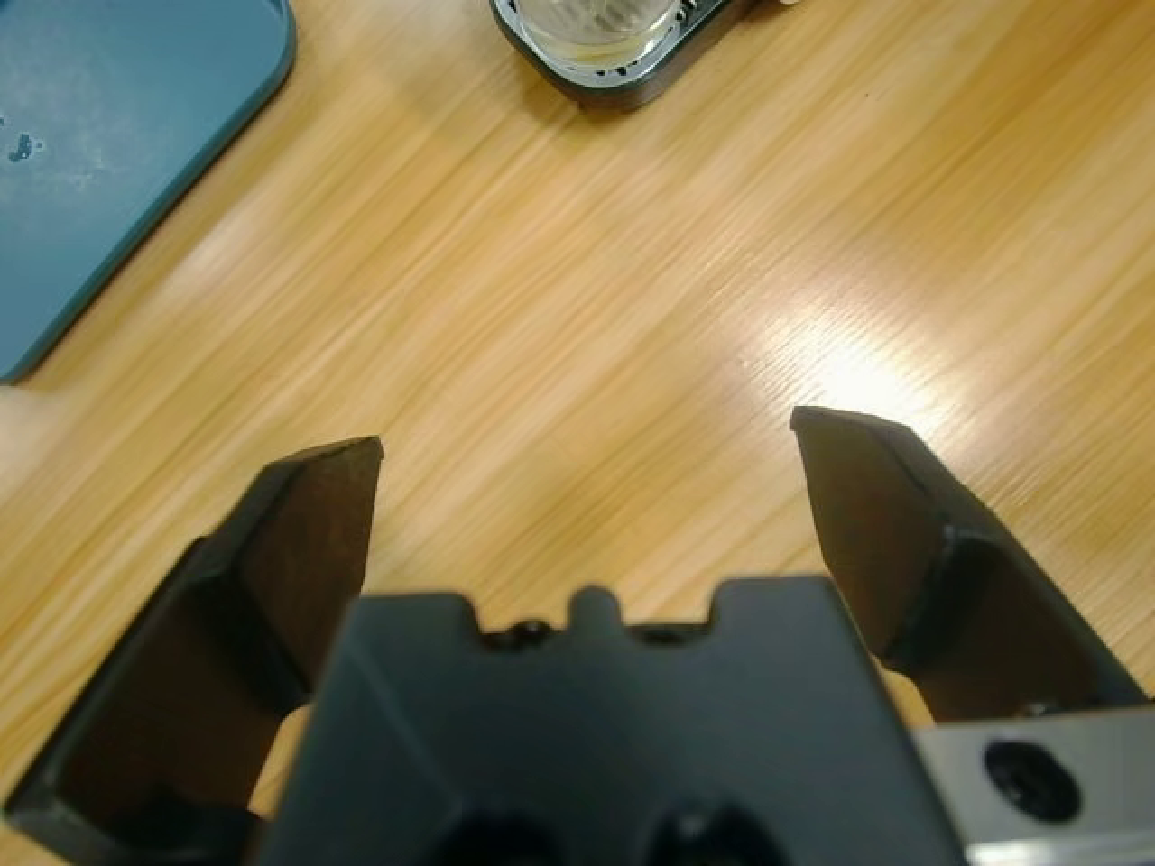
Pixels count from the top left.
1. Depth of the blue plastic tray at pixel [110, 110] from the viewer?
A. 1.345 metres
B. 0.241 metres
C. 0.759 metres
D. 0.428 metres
B.
